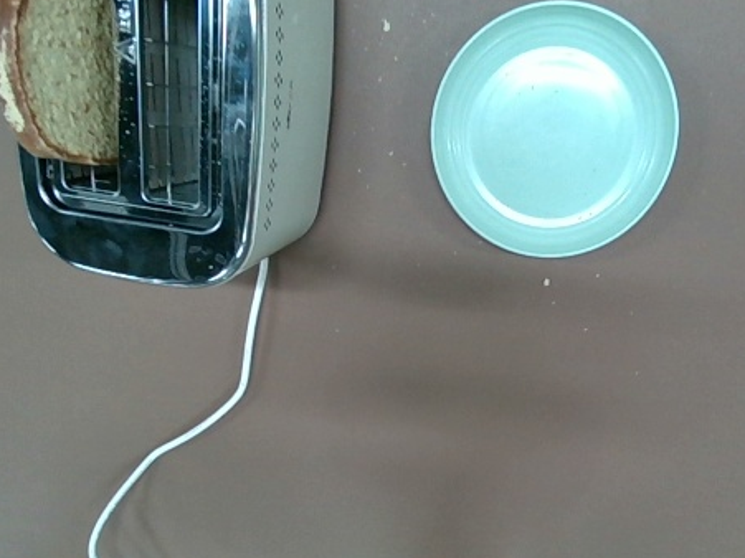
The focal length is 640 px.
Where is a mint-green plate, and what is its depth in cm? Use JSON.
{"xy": [554, 119], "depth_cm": 52.8}
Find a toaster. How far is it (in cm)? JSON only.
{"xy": [223, 50], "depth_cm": 36.5}
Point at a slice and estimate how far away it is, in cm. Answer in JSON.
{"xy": [52, 14], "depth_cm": 34.3}
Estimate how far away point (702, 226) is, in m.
0.554
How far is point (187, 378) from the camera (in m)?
0.645
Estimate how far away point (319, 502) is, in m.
0.684
